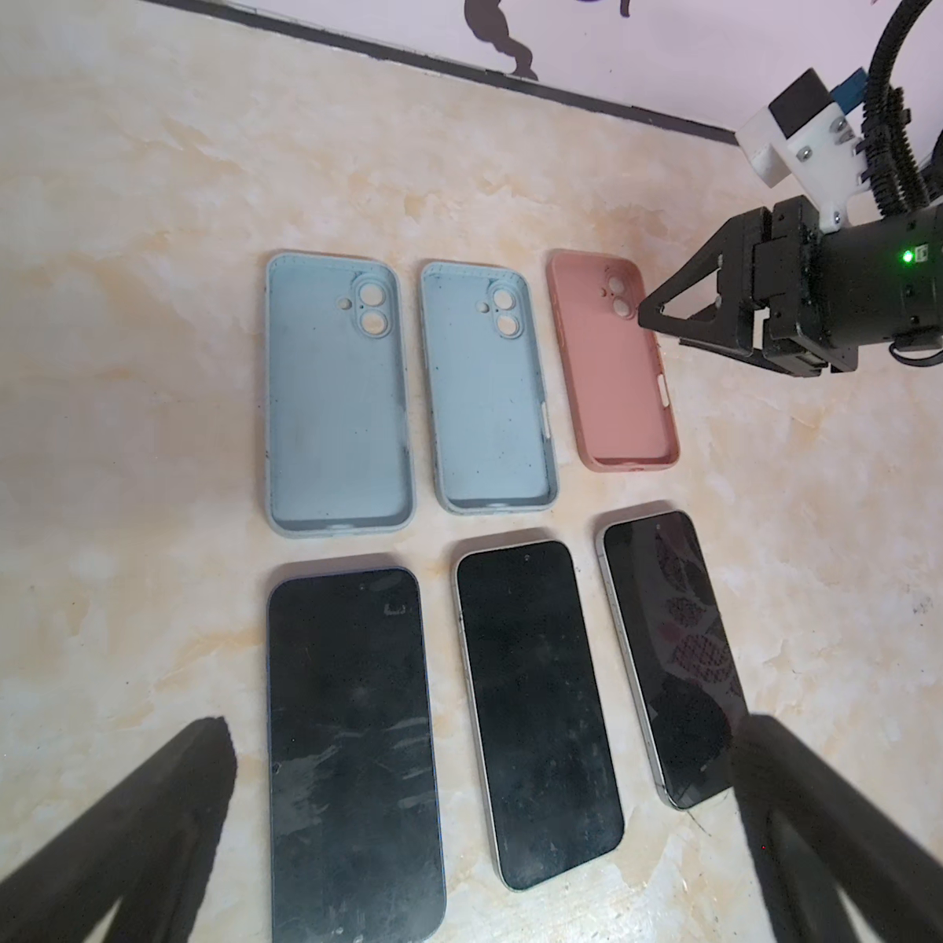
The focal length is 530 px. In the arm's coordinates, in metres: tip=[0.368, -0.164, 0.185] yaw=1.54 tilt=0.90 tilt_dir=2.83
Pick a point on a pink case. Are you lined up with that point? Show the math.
Pink case: pixel (611, 376)
Where the gripper would land if lowered straight down: (355, 708)
Offset right in the image ≈ 0.158 m
Offset up in the image ≈ 0.191 m
Image right, in the arm's axes = (cos(yaw), sin(yaw)) = (cos(1.54), sin(1.54)) = (0.031, 1.000)
Image up, in the arm's axes = (-sin(yaw), cos(yaw)) = (-1.000, 0.031)
Move = offset right × image right + offset up × image up = 0.158 × (0.031, 1.000) + 0.191 × (-1.000, 0.031) = (-0.186, 0.164) m
New position = tip + move = (0.368, -0.164) + (-0.186, 0.164) = (0.182, 0.000) m
Length of the move = √((-0.186)² + 0.164²) = 0.248 m
Lined up (within 0.02 m)? 0.248 ≥ 0.02, so no
